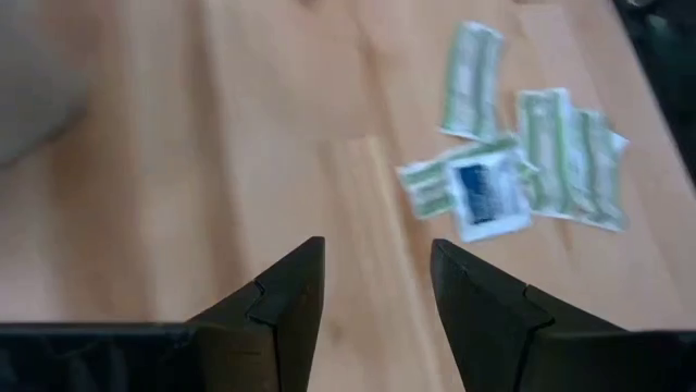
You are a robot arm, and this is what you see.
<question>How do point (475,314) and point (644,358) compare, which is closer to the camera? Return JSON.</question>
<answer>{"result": "point (644,358)"}</answer>
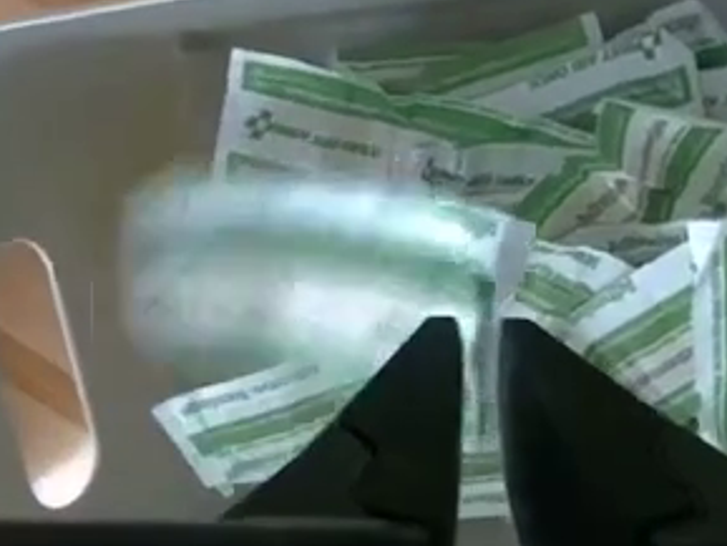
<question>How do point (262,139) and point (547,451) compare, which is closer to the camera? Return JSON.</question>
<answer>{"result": "point (547,451)"}</answer>
